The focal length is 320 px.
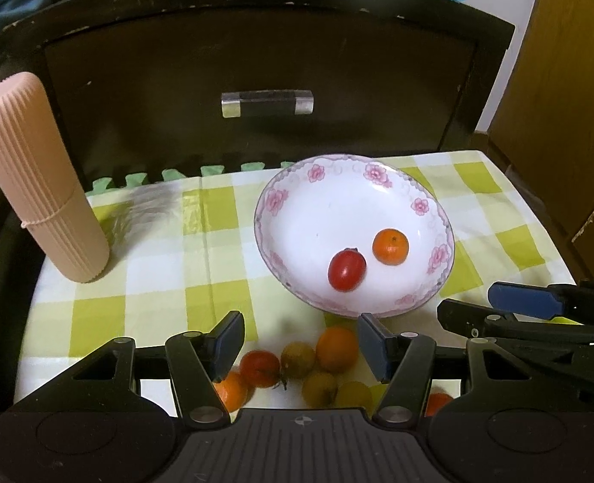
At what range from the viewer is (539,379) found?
6.0 centimetres

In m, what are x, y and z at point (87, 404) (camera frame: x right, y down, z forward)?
(-0.049, 0.037, 0.055)

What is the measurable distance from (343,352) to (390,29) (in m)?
0.290

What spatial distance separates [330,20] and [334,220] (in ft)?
0.630

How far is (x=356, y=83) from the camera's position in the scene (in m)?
0.297

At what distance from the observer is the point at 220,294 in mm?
259

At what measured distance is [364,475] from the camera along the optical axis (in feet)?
0.141

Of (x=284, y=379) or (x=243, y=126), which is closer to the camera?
(x=284, y=379)

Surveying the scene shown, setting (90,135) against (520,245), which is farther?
(520,245)

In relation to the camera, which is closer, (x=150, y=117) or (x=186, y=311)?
(x=186, y=311)

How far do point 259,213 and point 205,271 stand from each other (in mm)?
68

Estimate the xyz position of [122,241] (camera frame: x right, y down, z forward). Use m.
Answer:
(-0.170, -0.001, 0.280)

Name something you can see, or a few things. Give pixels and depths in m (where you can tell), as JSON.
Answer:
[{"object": "red cherry tomato", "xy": [347, 269], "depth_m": 0.247}, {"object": "ribbed pink cylinder", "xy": [38, 179], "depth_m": 0.154}, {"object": "clear handle", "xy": [267, 104]}, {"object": "small orange", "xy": [390, 247], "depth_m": 0.267}]

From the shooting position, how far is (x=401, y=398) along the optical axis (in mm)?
66

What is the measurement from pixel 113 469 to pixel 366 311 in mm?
217

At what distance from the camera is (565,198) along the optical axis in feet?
1.896

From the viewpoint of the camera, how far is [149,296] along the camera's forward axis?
0.818 feet

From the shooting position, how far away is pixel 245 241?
0.293 m
